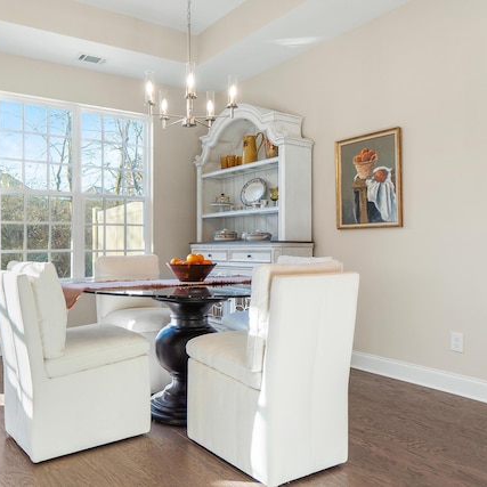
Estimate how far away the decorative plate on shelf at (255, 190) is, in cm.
482.4
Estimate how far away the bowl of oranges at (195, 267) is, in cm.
294.9
